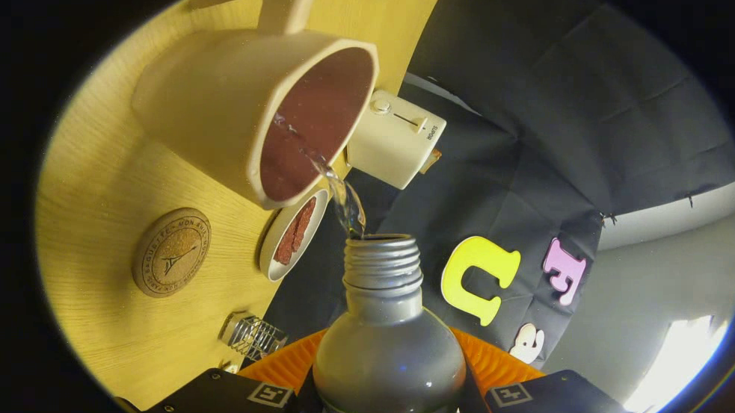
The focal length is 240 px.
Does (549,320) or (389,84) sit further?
(549,320)

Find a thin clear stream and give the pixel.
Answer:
(345, 199)

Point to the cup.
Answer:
[240, 106]

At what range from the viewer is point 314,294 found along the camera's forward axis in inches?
26.72

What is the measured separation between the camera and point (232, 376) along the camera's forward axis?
60 mm

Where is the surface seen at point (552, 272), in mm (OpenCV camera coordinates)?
(857, 323, 857)

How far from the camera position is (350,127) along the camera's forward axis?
0.413ft

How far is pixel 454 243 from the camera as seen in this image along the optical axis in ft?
2.607

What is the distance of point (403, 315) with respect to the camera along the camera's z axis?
0.081 metres

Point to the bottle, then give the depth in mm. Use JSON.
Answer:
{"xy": [388, 360], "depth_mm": 68}

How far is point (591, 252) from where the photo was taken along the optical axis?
939 millimetres

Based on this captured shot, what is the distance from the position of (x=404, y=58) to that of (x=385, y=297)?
0.594m

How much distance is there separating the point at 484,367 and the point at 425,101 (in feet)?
3.467

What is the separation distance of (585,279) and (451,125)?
120.3cm

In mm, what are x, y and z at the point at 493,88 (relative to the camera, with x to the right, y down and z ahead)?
(475, -561, 775)

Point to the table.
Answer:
[98,203]

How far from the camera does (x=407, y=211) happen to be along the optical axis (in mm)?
793

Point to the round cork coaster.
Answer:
[170,252]

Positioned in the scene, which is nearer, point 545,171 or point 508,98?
point 508,98

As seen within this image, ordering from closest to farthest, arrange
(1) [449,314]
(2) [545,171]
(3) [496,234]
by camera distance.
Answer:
(1) [449,314] < (3) [496,234] < (2) [545,171]

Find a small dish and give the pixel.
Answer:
[292, 232]

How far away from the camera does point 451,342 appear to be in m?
0.080

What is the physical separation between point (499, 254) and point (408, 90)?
2.791 ft
